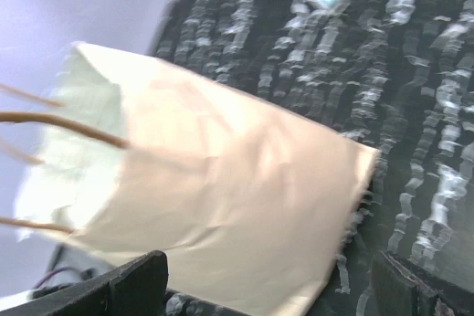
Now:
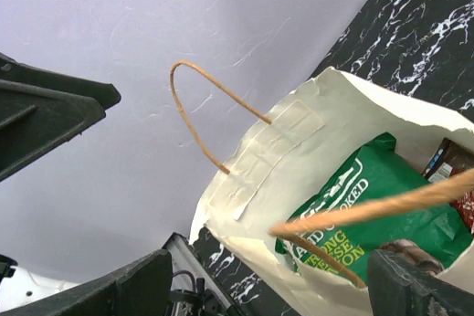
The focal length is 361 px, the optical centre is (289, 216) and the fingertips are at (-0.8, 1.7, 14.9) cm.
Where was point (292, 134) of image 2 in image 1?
[91, 111]
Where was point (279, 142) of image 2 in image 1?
[81, 121]
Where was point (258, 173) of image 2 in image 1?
[77, 156]
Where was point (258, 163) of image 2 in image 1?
[72, 146]
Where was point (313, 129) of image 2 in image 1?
[104, 102]
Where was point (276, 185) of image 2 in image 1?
[103, 162]
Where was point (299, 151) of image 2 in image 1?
[105, 124]
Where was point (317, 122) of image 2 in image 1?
[107, 95]
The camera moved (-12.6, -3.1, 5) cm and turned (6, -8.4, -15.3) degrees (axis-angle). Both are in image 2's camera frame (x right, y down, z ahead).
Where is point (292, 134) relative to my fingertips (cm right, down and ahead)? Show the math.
Match in image 1: (91, 111)
Lens distortion: small
Corrected for the turn = (91, 111) rotated by (-6, 8.4, 15.3) degrees = (185, 118)
Shift in x = 185 - 292 = -107 px
Pixels from centre = 185 - 289 = -104 px
Depth = (focal length * move right - pixels from centre * move ahead) / shift = (361 * (-12.6) - (-104) * 5) / (-107) = (-4548.6 - (-520)) / (-107) = -4028.6 / (-107) = 37.7 cm
Right of the camera = (x - centre x) * depth / focal length = (292 - 289) * 37.7 / 361 = 0.3 cm
Down from the camera = (y - centre y) * depth / focal length = (134 - 216) * 37.7 / 361 = -8.6 cm
Offset = (right, down, depth) - fingertips = (0.3, -8.6, 37.7) - (-0.8, 1.7, 14.9) = (1.1, -10.3, 22.8) cm
Between the fingers? no
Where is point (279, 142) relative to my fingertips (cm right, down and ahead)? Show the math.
Match in image 1: (81, 121)
Lens distortion: small
Corrected for the turn = (81, 121) rotated by (-6, 8.4, 15.3) degrees = (174, 125)
Shift in x = 174 - 279 = -105 px
Pixels from centre = 174 - 289 = -115 px
Depth = (focal length * move right - pixels from centre * move ahead) / shift = (361 * (-12.6) - (-115) * 5) / (-105) = (-4548.6 - (-575)) / (-105) = -3973.6 / (-105) = 37.8 cm
Right of the camera = (x - centre x) * depth / focal length = (279 - 289) * 37.8 / 361 = -1.0 cm
Down from the camera = (y - centre y) * depth / focal length = (142 - 216) * 37.8 / 361 = -7.7 cm
Offset = (right, down, depth) - fingertips = (-1.0, -7.7, 37.8) - (-0.8, 1.7, 14.9) = (-0.2, -9.4, 22.9) cm
Between the fingers? no
